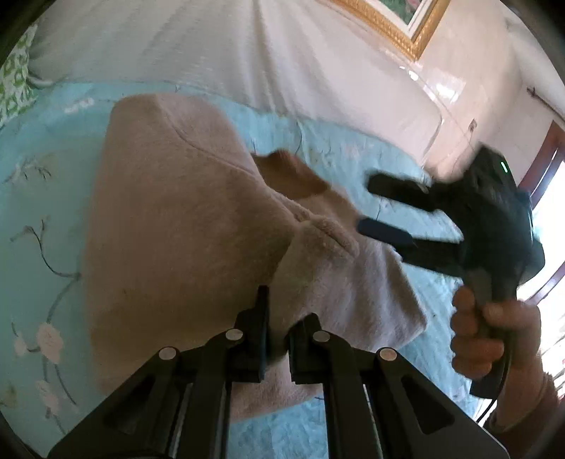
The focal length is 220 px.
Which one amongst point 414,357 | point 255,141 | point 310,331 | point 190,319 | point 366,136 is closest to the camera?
point 310,331

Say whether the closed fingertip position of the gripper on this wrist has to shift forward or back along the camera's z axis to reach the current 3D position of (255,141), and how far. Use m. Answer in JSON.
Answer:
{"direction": "forward", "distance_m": 0.203}

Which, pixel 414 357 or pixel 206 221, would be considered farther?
pixel 414 357

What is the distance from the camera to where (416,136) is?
61.8 centimetres

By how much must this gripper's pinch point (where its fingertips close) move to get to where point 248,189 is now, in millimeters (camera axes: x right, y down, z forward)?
(-20, -67, 8)

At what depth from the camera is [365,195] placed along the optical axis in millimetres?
364

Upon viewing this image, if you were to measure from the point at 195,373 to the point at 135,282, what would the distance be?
0.07m

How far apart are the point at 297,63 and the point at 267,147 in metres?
0.23

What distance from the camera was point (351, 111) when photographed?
48.2cm

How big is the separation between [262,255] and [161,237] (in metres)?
0.06

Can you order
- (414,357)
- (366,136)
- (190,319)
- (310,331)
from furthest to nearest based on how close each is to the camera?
(366,136), (414,357), (190,319), (310,331)

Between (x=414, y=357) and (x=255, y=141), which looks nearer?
(x=414, y=357)

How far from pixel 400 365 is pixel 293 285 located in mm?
57

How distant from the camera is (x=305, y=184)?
270mm

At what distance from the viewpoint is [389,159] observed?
534 mm

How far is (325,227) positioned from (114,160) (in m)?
0.17

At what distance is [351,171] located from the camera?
0.40 metres

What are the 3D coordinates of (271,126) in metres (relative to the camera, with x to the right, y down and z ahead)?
(-0.014, -0.216, 0.381)

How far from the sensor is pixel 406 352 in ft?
0.62

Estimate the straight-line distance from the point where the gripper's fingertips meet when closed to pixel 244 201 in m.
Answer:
0.06

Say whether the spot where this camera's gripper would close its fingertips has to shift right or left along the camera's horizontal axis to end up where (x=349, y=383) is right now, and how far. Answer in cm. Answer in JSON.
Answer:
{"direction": "right", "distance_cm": 2.0}

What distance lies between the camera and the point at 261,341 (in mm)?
74

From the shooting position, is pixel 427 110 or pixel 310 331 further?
pixel 427 110

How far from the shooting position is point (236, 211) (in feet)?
0.44

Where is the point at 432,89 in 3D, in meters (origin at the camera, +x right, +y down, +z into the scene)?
(0.666, -0.647, 0.601)

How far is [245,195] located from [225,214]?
0.02 metres

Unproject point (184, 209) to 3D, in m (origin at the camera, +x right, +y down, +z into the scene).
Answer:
(-0.059, -0.018, 0.126)
